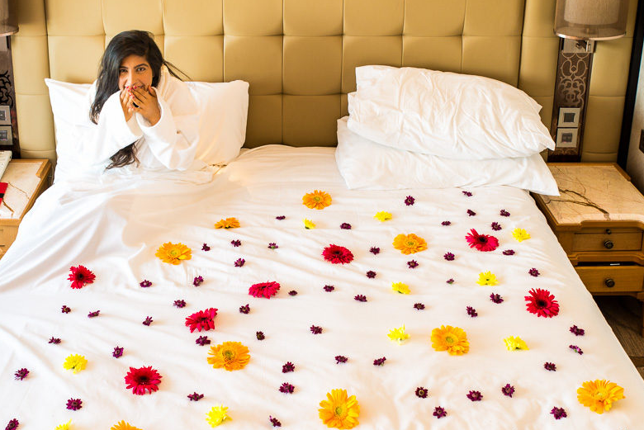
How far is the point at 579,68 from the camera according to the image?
3423mm

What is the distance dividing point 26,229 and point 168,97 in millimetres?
788

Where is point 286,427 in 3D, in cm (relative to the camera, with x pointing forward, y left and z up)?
(188, 9, -51)

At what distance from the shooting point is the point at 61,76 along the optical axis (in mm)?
3294

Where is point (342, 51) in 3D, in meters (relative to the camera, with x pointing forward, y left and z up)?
(3.36, -0.09, 0.70)

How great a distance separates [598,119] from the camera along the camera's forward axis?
349 centimetres

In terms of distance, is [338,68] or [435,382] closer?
[435,382]

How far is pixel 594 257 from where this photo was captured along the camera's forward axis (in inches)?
123

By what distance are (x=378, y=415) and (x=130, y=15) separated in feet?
6.80

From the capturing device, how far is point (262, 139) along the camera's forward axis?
346 cm

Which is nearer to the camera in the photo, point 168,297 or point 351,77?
point 168,297

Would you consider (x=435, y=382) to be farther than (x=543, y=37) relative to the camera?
No

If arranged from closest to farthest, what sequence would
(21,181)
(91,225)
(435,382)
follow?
(435,382)
(91,225)
(21,181)

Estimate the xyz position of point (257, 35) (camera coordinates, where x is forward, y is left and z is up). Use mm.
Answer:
(3303, 274, 761)

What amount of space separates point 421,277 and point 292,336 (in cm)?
52

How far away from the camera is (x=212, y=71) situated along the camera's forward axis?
10.9 feet

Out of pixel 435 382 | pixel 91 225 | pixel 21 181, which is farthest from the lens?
pixel 21 181

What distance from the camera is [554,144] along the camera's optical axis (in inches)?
121

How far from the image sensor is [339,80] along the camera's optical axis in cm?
339

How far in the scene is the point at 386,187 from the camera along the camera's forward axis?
10.1 feet

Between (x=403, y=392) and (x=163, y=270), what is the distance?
0.92m

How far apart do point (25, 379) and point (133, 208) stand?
88cm

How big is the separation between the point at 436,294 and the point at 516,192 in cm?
83
